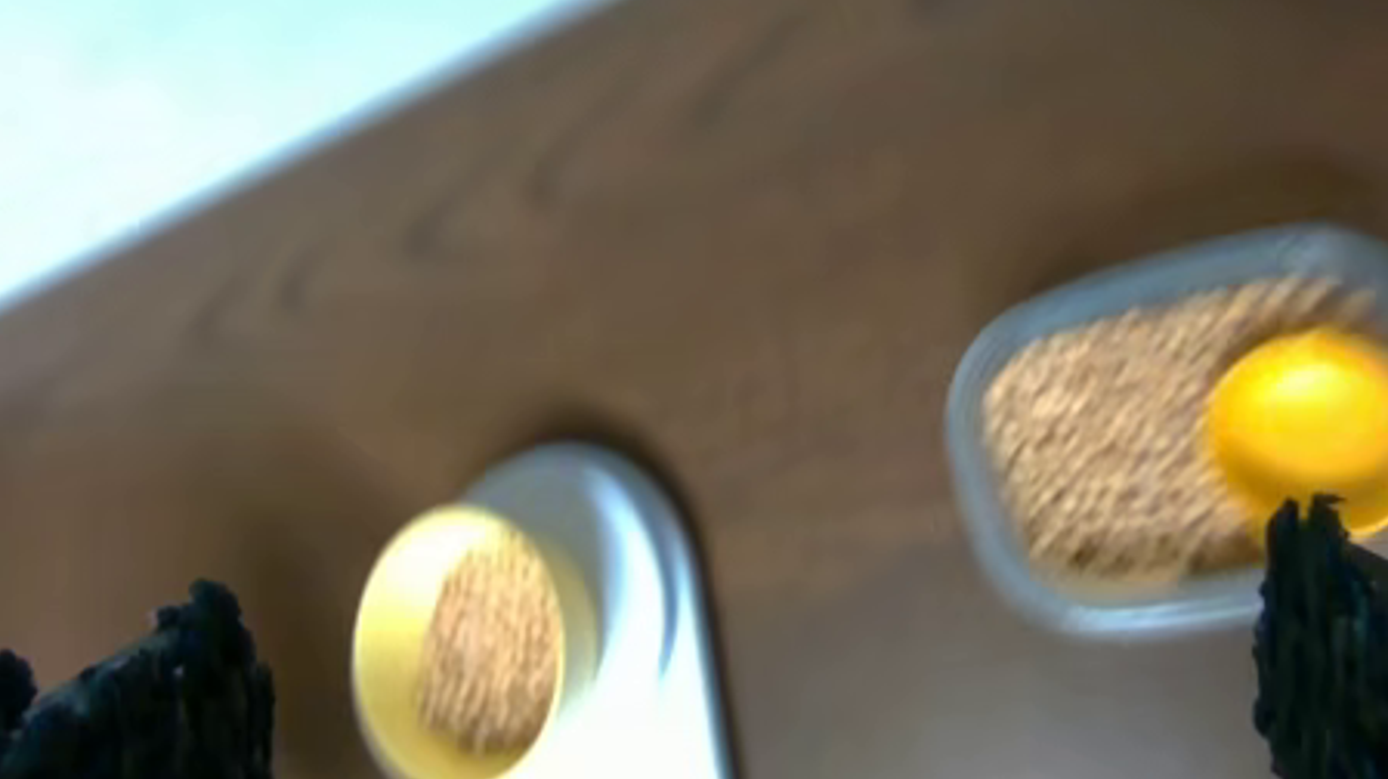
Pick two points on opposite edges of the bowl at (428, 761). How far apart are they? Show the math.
Real size: about 12.6 cm
Edges: (381, 762), (542, 539)
Apparent size = sqrt((542 - 381)^2 + (762 - 539)^2) = 275 px
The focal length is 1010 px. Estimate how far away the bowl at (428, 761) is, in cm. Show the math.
Distance = focal length * real size / apparent size = 1010 * 12.6 / 275 = 46.3 cm
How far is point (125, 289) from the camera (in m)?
0.74
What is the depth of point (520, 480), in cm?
49.9
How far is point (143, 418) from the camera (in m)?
0.70
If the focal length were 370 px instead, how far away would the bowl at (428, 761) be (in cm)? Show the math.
Distance = focal length * real size / apparent size = 370 * 12.6 / 275 = 17.0 cm
